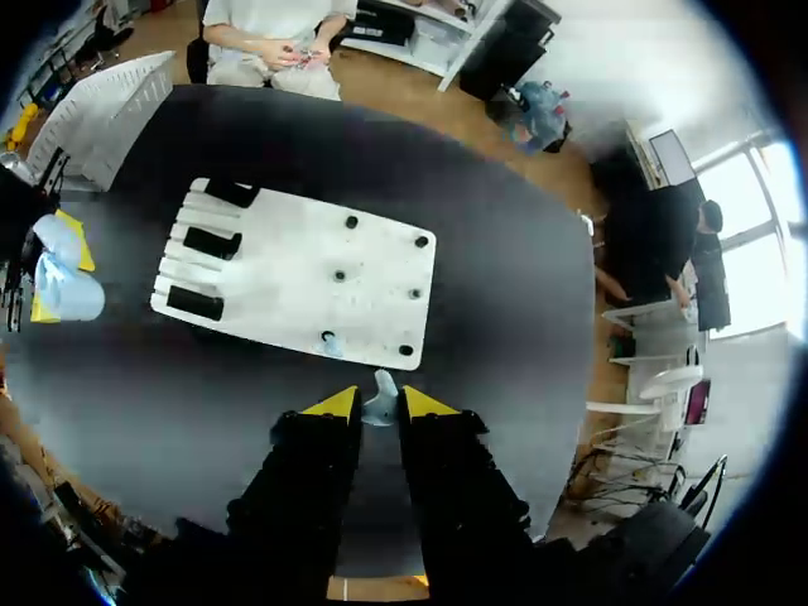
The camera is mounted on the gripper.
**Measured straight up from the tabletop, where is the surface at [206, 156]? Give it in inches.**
0.0 inches.

